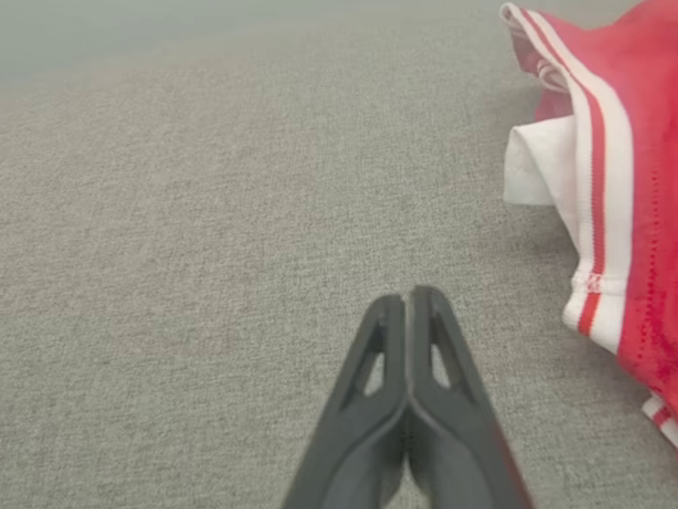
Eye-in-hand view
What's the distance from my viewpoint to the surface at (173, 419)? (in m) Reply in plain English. Looks like 0.202 meters.
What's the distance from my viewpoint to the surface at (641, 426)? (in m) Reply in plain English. Looks like 0.168 meters.
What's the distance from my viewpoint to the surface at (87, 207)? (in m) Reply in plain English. Looks like 0.292 meters.
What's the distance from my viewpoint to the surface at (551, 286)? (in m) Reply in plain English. Looks like 0.200 meters.
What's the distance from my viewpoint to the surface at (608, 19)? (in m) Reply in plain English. Looks like 0.311 meters.
